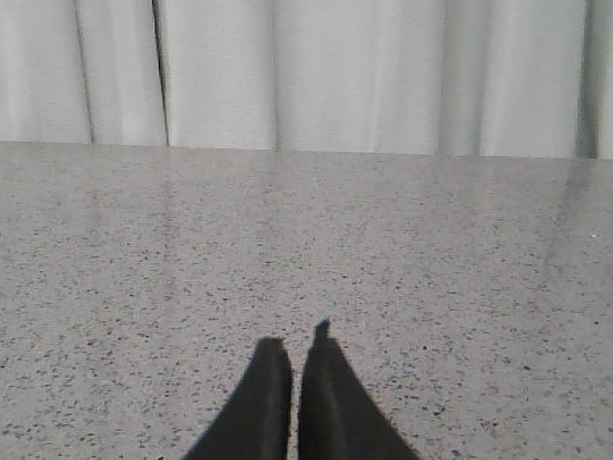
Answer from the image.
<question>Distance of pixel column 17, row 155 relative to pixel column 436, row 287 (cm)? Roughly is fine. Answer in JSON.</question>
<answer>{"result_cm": 41}</answer>
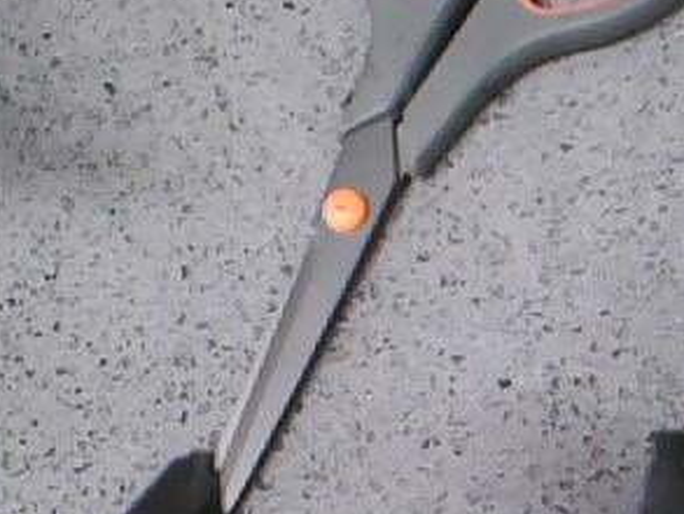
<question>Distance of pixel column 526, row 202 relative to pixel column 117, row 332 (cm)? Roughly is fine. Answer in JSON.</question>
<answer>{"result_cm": 10}</answer>
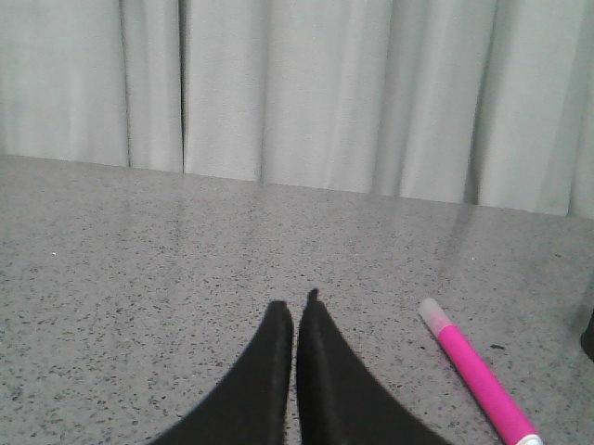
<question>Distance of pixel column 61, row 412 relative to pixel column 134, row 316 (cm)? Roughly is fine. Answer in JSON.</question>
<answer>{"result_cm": 8}</answer>
